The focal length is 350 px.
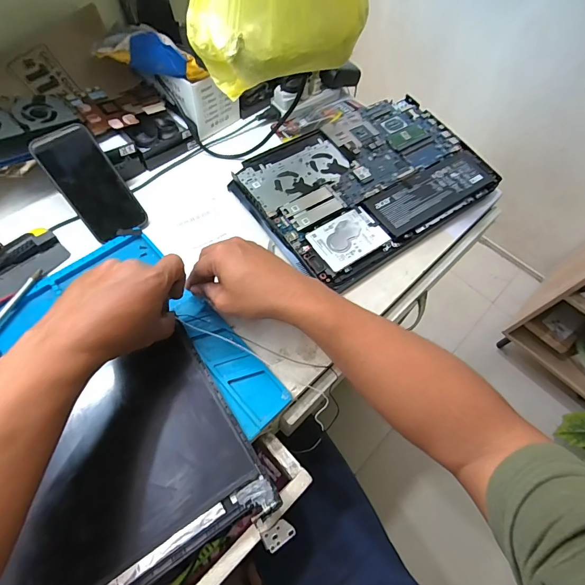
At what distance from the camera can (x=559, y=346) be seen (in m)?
1.032

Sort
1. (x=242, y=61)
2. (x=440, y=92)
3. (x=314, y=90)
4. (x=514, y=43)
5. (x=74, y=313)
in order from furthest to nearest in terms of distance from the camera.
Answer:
(x=440, y=92) → (x=514, y=43) → (x=314, y=90) → (x=242, y=61) → (x=74, y=313)

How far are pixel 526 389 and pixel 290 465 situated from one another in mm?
1136

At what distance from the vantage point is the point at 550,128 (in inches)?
45.10

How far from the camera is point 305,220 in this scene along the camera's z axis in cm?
49.1

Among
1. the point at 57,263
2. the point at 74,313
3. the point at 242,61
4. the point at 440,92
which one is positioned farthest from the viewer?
the point at 440,92

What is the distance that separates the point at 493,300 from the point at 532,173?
1.555 ft

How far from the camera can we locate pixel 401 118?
2.016 feet

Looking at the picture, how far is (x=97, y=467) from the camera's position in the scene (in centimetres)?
35.1

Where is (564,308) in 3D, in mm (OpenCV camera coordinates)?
(774, 46, 1008)

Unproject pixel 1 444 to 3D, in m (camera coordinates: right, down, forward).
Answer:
(-0.190, 0.099, 0.231)

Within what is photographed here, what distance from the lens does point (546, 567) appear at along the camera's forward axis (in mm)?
217

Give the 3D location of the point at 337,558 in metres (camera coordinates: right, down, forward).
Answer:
(0.058, 0.348, 0.461)

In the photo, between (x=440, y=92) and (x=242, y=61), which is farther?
(x=440, y=92)

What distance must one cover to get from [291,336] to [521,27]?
1289 millimetres

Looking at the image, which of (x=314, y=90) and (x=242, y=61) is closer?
(x=242, y=61)

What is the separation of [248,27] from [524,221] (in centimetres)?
134.4

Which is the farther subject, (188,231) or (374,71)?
(374,71)

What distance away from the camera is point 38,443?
0.254 meters

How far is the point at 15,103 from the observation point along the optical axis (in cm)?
48.5

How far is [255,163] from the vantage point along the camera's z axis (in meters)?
0.551

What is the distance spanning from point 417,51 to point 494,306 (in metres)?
0.992

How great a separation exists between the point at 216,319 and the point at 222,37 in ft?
0.947
